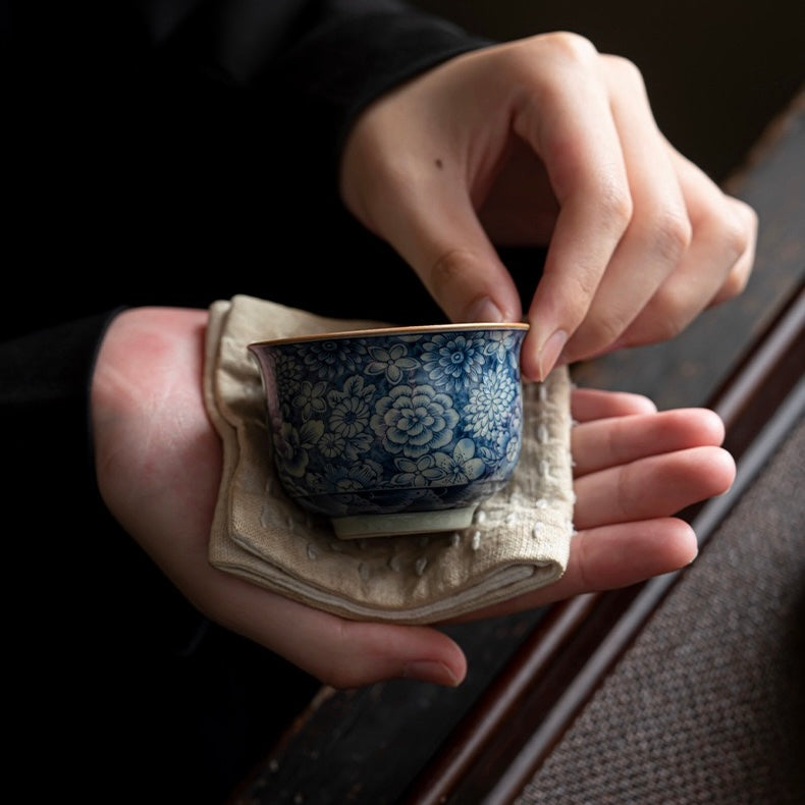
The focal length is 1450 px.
Q1. Let me know the depth of the linen cloth. Round it. Answer in a sentence.
A1. I'd estimate 39 centimetres.

Q2. Is the breadth of the linen cloth smaller than 4.3 centimetres?
A2. Nope

Q3. Measured side to side, is the teacup larger than 3 centimetres?
A3. Yep

Q4. What distance is the teacup from the camera at? Round it. Answer in a sentence.
A4. It's about 36 centimetres away.

